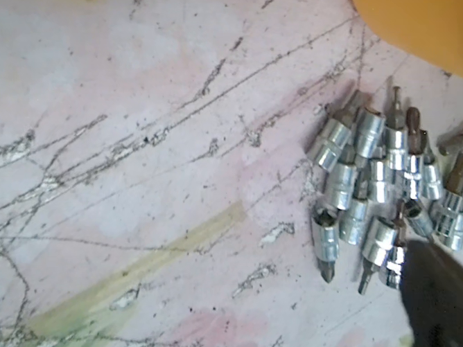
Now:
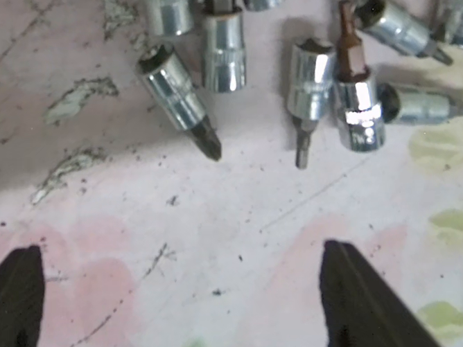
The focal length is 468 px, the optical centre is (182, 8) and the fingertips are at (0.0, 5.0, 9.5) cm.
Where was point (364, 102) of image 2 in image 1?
[399, 259]
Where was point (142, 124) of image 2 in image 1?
[297, 254]
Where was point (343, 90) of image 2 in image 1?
[391, 250]
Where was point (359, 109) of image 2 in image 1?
[395, 262]
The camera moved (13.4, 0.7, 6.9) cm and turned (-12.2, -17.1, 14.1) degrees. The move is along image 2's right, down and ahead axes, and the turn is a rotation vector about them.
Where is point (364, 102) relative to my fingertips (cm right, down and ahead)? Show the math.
Match in image 1: (399, 259)
Lens distortion: small
Without the rotation = (399, 259) rotated by (12.2, 17.1, -14.1) degrees = (628, 99)
Shift in x = 628 - 364 = 264 px
Pixels from centre = 628 - 182 = 446 px
Depth = (focal length * move right - pixels from centre * move ahead) / shift = (468 * 13.4 - 446 * 6.9) / 264 = (6271.2 - 3077.4) / 264 = 3193.8 / 264 = 12.1 cm
Right of the camera = (x - centre x) * depth / focal length = (364 - 182) * 12.1 / 468 = 4.7 cm
Down from the camera = (y - centre y) * depth / focal length = (102 - 8) * 12.1 / 468 = 2.4 cm
From the fingertips = (right, down, depth) - fingertips = (4.7, 2.4, 12.1) - (0.0, 5.0, 9.5) = (4.7, -2.6, 2.6) cm
Between the fingers? no
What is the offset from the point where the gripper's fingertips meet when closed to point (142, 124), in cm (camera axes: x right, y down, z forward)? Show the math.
Match in image 1: (297, 254)
Lens distortion: small
Without the rotation = (297, 254) rotated by (12.2, 17.1, -14.1) degrees = (495, 110)
Shift in x = 495 - 142 = 353 px
Pixels from centre = 495 - 182 = 313 px
Depth = (focal length * move right - pixels from centre * move ahead) / shift = (468 * 13.4 - 313 * 6.9) / 353 = (6271.2 - 2159.7) / 353 = 4111.5 / 353 = 11.6 cm
Right of the camera ~ -1.0 cm
Down from the camera ~ 2.7 cm
From the fingertips = (right, down, depth) - fingertips = (-1.0, 2.7, 11.6) - (0.0, 5.0, 9.5) = (-1.0, -2.3, 2.1) cm
Between the fingers? no
